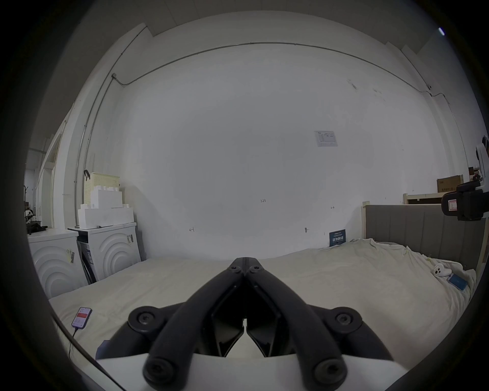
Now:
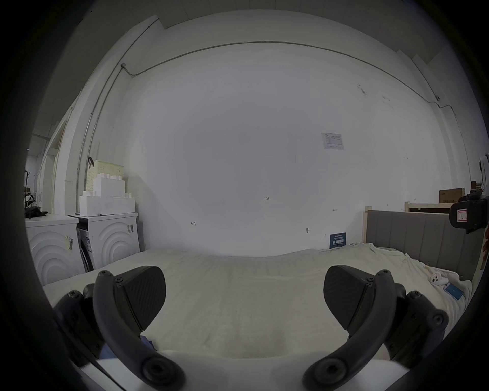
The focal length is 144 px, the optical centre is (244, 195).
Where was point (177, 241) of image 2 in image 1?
[176, 249]
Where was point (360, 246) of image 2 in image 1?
[360, 242]
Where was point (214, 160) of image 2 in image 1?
[208, 166]
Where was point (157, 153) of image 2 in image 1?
[152, 161]
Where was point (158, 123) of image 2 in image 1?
[151, 132]
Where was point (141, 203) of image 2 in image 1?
[139, 212]
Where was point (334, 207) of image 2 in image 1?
[331, 205]
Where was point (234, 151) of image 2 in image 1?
[228, 155]
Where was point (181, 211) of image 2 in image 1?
[178, 218]
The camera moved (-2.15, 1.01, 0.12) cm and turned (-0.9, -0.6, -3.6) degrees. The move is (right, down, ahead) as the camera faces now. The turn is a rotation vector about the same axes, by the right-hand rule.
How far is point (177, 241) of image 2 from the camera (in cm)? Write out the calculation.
Match in image 1: (176, 249)
Lens distortion: too large to triangulate
Depth ≈ 120.8 cm
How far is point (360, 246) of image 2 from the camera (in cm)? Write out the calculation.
Match in image 1: (360, 242)
Lens distortion: too large to triangulate
Depth ≈ 90.5 cm
